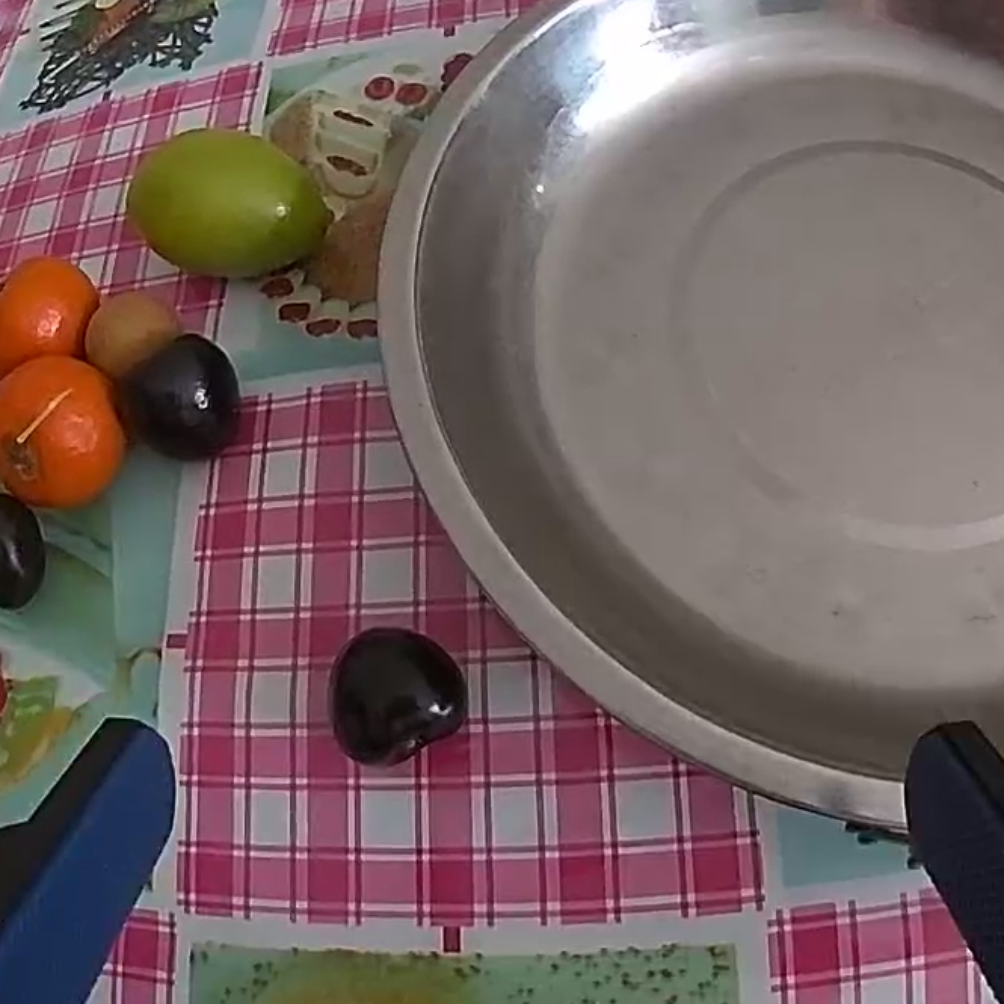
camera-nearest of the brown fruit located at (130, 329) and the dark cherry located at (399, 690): The dark cherry.
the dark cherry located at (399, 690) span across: 0.027 metres.
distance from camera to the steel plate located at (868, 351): 0.211 metres.
